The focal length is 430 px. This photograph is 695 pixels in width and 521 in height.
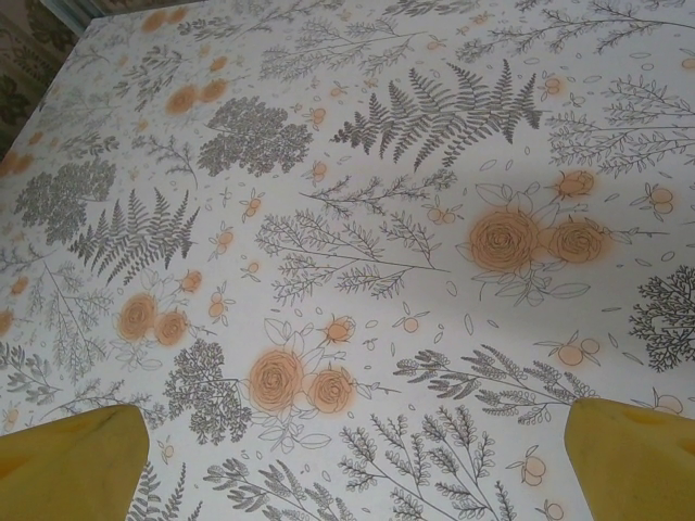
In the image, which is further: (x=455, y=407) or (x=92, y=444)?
(x=455, y=407)

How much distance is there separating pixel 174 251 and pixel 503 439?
29.0 centimetres

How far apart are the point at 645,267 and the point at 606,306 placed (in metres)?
0.03

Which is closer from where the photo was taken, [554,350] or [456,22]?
[554,350]

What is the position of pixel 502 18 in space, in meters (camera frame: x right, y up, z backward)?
(0.121, 0.192, -0.334)

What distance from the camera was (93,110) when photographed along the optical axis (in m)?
0.51

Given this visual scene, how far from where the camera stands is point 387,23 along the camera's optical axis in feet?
1.25

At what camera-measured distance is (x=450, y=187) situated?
11.48 inches

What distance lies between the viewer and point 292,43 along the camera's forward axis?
418 mm

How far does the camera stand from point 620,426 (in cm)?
7.6

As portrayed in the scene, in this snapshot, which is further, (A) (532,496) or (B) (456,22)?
(B) (456,22)

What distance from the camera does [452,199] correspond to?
28.7 centimetres

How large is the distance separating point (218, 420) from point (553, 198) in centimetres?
26.2

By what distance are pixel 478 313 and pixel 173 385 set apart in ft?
0.73

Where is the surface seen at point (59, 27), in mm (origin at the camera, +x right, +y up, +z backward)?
(-441, 352, -634)

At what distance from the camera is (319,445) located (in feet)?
0.83

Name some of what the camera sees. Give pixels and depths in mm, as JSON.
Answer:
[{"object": "floral tablecloth", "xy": [358, 217], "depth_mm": 309}]

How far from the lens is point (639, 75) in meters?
0.27
